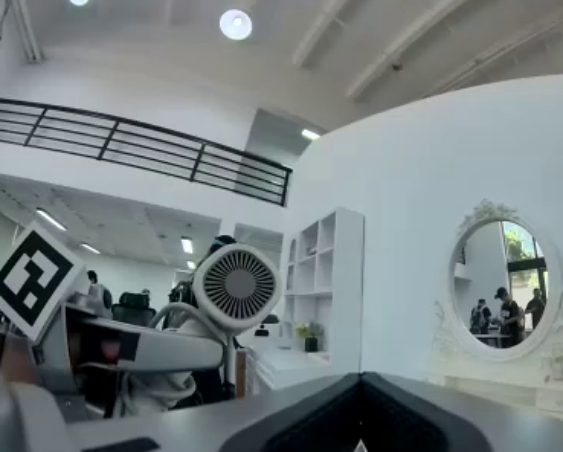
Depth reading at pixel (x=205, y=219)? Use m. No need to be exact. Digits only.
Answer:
3.8
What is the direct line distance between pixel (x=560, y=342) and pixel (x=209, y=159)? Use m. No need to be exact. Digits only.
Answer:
4.7
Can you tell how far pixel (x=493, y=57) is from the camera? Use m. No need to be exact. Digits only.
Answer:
2.9
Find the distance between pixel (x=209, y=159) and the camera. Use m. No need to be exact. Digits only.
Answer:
4.2
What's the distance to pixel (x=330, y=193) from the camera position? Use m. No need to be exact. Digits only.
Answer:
2.6
